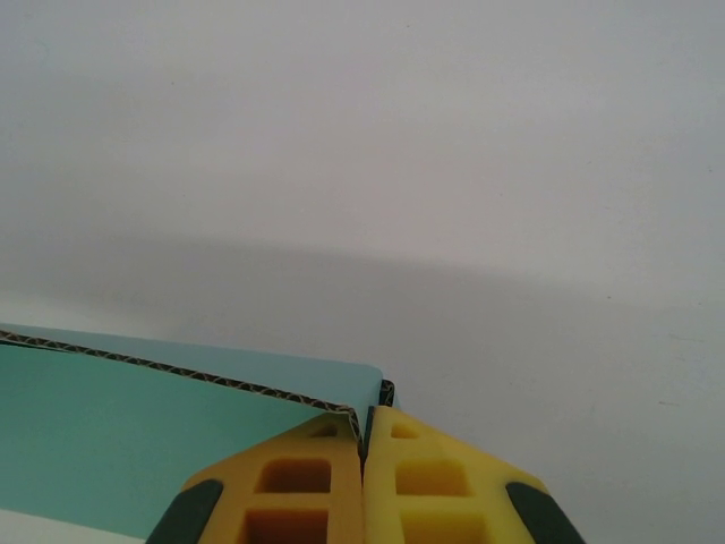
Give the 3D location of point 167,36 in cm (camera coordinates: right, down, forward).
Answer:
(-18.0, -21.3, 39.9)

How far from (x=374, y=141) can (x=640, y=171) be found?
161mm

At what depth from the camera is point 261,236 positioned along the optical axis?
0.268m

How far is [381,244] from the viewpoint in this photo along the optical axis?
253 millimetres

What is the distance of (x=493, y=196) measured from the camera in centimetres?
25.9

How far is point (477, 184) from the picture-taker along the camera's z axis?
0.871 feet

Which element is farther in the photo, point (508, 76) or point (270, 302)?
point (508, 76)

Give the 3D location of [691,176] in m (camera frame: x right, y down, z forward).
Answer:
(0.184, -0.053, 0.247)

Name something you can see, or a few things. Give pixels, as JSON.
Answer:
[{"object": "box", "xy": [136, 442]}]

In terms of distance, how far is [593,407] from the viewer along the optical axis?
194 millimetres

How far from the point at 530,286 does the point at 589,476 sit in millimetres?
90

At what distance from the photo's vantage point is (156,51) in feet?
1.277

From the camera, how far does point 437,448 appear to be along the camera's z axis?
75 mm

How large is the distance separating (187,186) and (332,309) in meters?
0.143

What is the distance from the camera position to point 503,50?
32.4cm

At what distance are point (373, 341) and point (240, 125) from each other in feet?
0.648
